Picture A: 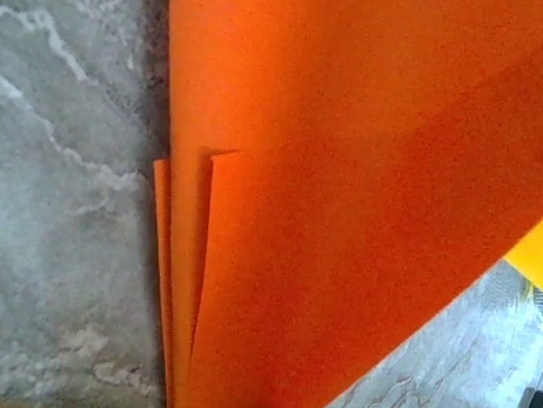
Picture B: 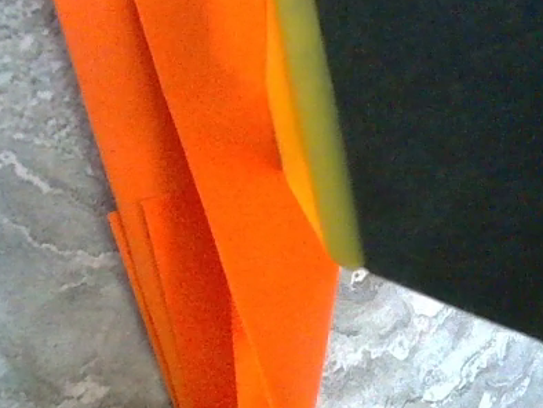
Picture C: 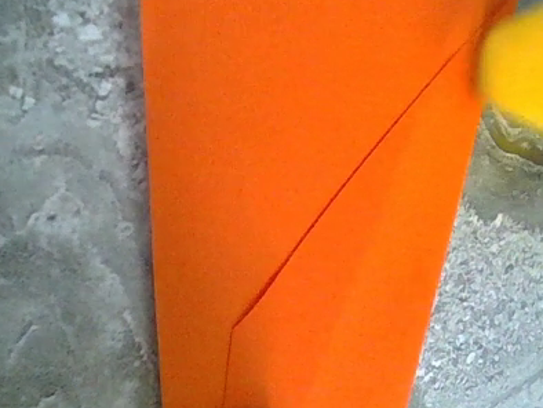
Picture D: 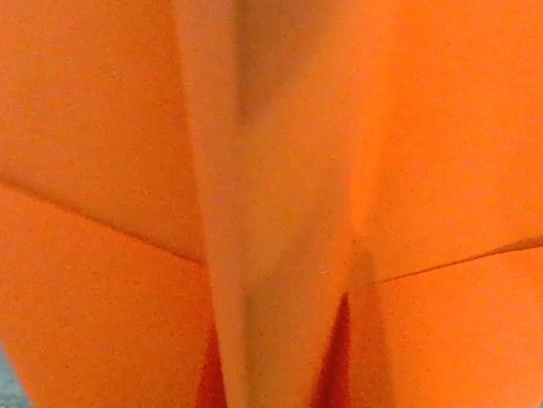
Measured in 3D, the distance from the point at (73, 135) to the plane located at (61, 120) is 0.3 cm.
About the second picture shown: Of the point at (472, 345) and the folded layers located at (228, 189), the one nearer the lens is the folded layers located at (228, 189).
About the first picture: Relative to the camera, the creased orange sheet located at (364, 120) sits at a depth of 7.5 cm.
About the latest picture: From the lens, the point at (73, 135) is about 8.2 cm away.
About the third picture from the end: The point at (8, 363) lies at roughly 7.4 cm from the camera.
